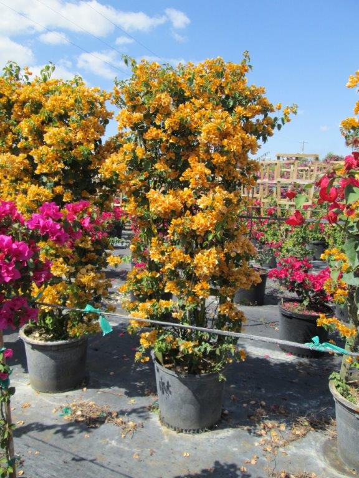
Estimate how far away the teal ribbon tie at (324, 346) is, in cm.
180.4
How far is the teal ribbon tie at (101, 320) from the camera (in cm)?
208.2
